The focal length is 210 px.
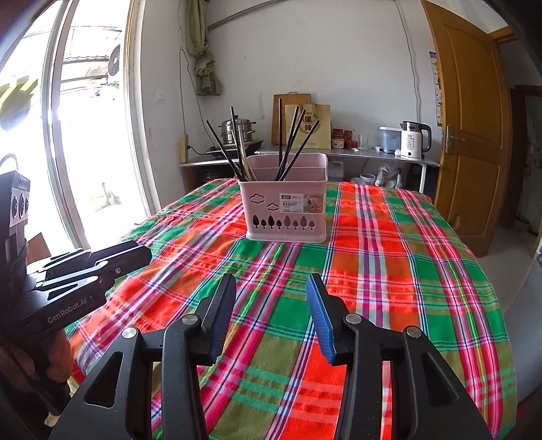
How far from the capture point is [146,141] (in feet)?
3.852

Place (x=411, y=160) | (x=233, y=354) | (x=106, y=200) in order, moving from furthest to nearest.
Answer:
1. (x=106, y=200)
2. (x=411, y=160)
3. (x=233, y=354)

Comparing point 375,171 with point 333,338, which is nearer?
point 333,338

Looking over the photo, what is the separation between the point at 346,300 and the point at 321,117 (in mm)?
1325

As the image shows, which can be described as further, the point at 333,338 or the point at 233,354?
the point at 233,354

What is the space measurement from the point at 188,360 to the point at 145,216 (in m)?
1.684

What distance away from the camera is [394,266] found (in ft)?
0.890

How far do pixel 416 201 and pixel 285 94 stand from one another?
1.415m

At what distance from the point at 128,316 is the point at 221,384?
16.3cm

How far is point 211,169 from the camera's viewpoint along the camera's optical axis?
5.268ft

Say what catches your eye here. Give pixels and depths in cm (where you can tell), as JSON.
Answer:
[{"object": "pink utensil basket", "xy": [286, 210], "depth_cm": 34.6}, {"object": "white kettle", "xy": [413, 140], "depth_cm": 93.5}, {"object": "paper bag", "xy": [308, 126]}]

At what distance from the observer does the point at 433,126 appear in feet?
3.751

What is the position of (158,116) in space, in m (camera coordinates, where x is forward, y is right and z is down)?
(1.195, -0.801, -0.799)

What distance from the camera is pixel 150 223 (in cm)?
47.8

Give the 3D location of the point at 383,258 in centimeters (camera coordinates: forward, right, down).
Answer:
(29.0, 17.9, 5.0)

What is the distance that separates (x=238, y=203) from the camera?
0.539m

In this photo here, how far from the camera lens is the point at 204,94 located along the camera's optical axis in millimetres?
1559

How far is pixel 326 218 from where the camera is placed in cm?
43.3
